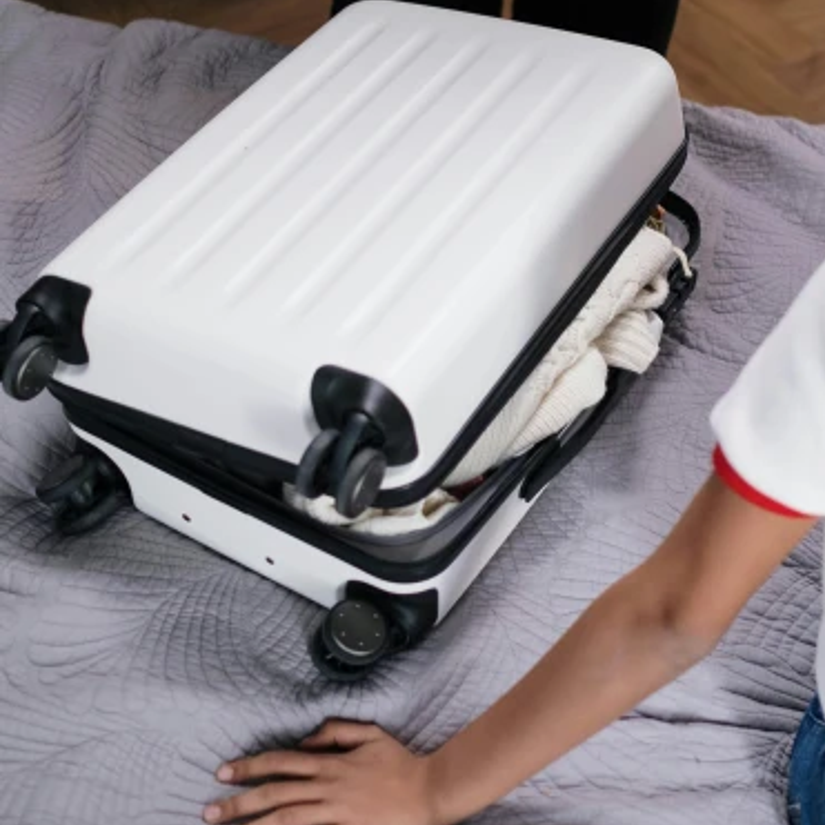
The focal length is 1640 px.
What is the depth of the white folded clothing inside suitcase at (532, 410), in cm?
117.5
